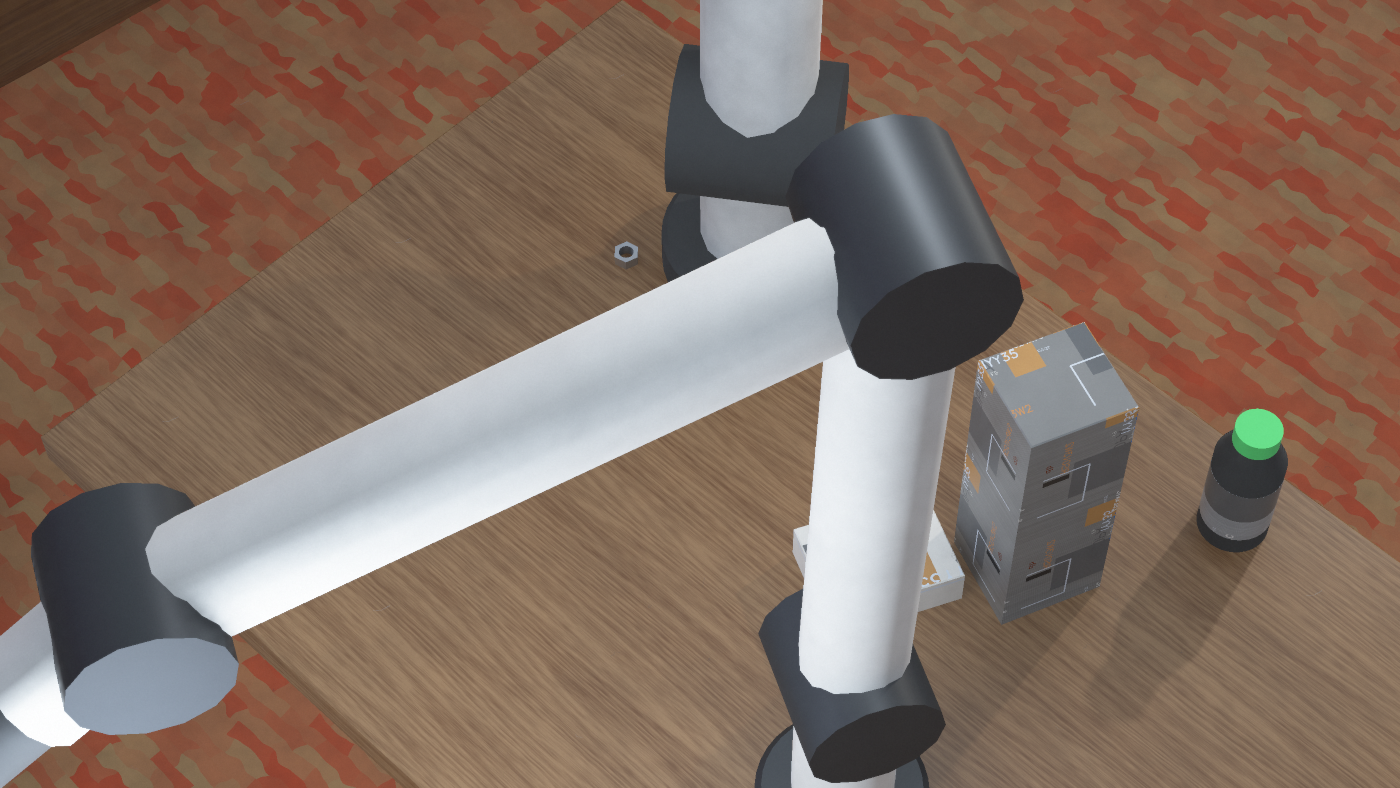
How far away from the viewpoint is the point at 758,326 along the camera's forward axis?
1193 millimetres

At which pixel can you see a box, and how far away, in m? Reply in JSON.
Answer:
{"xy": [1043, 471], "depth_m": 1.604}

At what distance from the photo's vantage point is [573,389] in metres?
1.21

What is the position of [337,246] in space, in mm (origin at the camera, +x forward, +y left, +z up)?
(1921, 255, 104)

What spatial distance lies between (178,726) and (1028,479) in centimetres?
117.3

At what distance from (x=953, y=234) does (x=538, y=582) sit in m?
0.66

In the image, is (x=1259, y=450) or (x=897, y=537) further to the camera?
(x=1259, y=450)

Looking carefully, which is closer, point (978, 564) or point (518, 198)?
point (978, 564)

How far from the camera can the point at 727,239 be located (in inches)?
72.51

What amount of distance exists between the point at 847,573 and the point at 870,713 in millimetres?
122

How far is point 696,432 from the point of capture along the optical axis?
6.001 ft

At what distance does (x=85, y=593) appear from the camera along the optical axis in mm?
1232

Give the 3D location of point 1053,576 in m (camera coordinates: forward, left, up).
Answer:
(1.718, -0.223, -0.115)

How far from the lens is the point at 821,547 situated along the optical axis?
1386 mm

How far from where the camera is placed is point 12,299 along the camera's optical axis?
2.81 m

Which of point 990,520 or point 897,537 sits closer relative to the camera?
point 897,537

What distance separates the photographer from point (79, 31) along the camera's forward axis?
3004mm

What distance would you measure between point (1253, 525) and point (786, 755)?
0.34 meters
